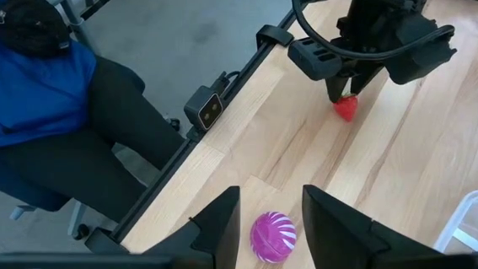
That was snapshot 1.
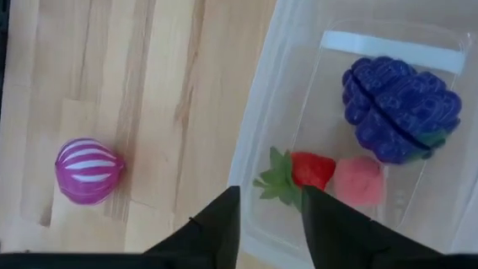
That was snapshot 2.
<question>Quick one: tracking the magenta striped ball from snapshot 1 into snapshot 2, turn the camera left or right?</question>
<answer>left</answer>
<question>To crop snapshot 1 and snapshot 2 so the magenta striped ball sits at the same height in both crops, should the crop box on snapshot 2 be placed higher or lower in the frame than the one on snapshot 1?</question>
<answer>higher</answer>
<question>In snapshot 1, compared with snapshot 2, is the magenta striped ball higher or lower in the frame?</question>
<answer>lower</answer>
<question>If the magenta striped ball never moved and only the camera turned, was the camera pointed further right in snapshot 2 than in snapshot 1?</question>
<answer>yes</answer>
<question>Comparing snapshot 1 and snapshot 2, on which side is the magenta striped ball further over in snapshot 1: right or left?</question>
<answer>right</answer>
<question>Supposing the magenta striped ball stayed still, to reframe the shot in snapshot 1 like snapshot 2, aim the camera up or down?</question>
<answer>down</answer>
